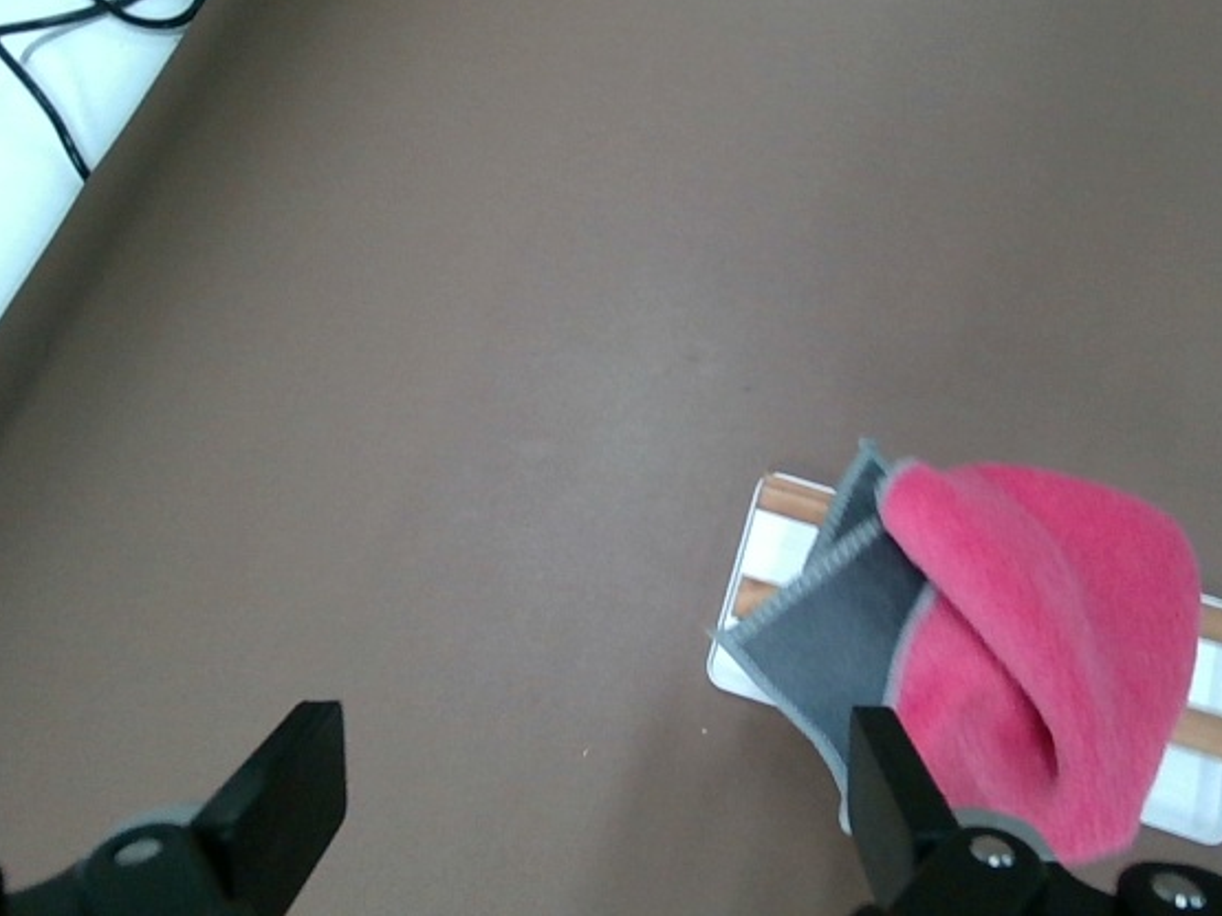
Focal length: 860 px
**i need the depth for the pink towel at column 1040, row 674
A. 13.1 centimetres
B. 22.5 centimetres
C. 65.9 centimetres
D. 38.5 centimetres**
B

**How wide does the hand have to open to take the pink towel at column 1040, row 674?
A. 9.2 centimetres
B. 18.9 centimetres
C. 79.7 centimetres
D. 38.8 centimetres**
A

